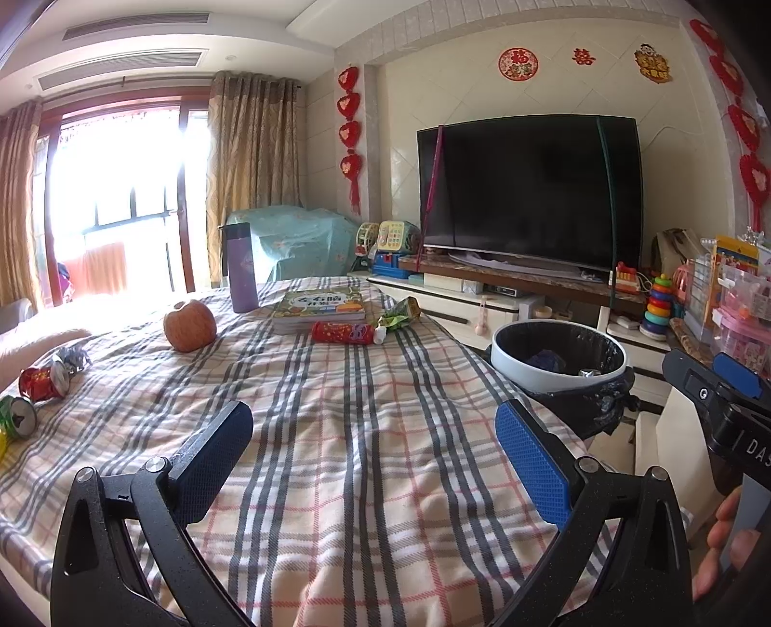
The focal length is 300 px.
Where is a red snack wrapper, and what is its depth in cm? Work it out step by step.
Pixel: (342, 333)
Edges: (310, 332), (374, 335)
Span in the image = sqrt((374 - 310)^2 + (335 - 332)^2) = 64 px
Actual span: about 9.7 cm
Depth = focal length * actual span / span in the image = 300 * 9.7 / 64 = 45.5 cm
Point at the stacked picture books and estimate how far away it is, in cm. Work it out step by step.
Pixel: (320, 309)
Edges: (272, 315), (362, 301)
Span in the image = sqrt((362 - 272)^2 + (315 - 301)^2) = 91 px
Actual span: about 17.0 cm
Depth = focal length * actual span / span in the image = 300 * 17.0 / 91 = 56.0 cm
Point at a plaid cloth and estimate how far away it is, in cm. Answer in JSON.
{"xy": [347, 434], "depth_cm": 25.2}
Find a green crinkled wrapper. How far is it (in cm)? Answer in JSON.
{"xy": [400, 319], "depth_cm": 46.1}
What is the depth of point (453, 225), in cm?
157.0
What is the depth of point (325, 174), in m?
2.52
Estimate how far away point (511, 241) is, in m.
1.32
